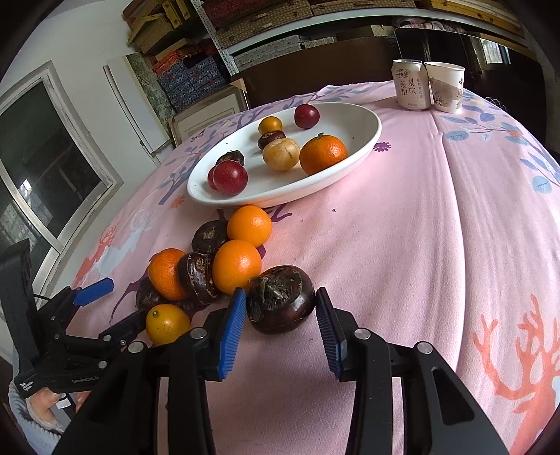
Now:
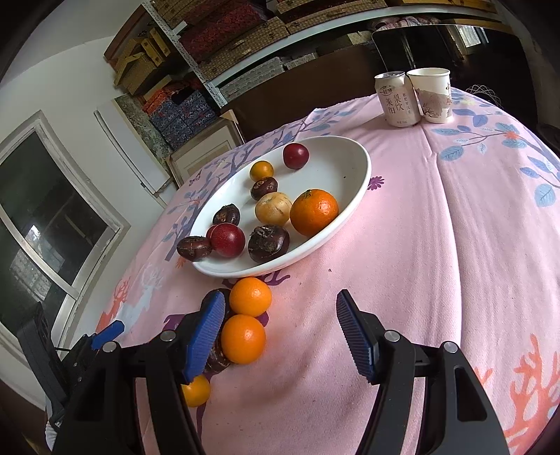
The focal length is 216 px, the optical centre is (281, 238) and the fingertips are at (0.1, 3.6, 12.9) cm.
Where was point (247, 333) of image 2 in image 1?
[243, 259]
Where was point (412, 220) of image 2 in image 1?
[416, 178]
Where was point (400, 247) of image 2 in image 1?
[404, 197]
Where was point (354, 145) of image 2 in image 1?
[365, 111]
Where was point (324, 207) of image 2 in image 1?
[334, 149]
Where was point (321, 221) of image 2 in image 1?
[330, 160]
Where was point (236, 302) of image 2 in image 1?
[234, 226]
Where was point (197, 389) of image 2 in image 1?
[173, 323]
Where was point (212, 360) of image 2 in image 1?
[200, 286]
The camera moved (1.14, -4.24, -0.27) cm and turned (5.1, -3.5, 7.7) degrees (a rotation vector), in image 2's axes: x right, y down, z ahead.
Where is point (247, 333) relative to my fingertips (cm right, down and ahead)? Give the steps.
In image 1: (243, 259)
Lens distortion: too large to triangulate
Depth by eye ≈ 15.0 cm
Right of the camera ≈ -2.5 cm
Down from the camera ≈ 7.1 cm
From the fingertips = (right, down, depth) - fingertips = (-2.5, 7.1, 15.0) - (0.1, 3.6, 12.9) = (-2.6, 3.5, 2.1) cm
Would closing now pinch that exact spot? no
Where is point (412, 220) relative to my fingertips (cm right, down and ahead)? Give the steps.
In image 1: (416, 178)
Lens distortion: too large to triangulate
Depth by eye ≈ 17.0 cm
Right of the camera ≈ 11.9 cm
Down from the camera ≈ -1.7 cm
From the fingertips = (right, down, depth) - fingertips = (11.9, -1.7, 17.0) - (0.1, 3.6, 12.9) = (11.8, -5.3, 4.1) cm
Would closing now pinch that exact spot? no
